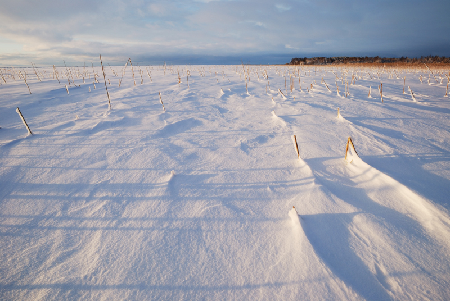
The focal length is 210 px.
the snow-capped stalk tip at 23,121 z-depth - 167.3 cm.
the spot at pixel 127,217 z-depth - 105.4 cm.
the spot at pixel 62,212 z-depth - 108.8 cm.
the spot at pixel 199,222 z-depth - 102.1 cm.
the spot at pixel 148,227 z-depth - 100.8 cm.
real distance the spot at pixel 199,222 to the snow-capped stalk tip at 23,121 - 169.8 cm.
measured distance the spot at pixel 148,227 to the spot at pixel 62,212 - 47.8 cm.
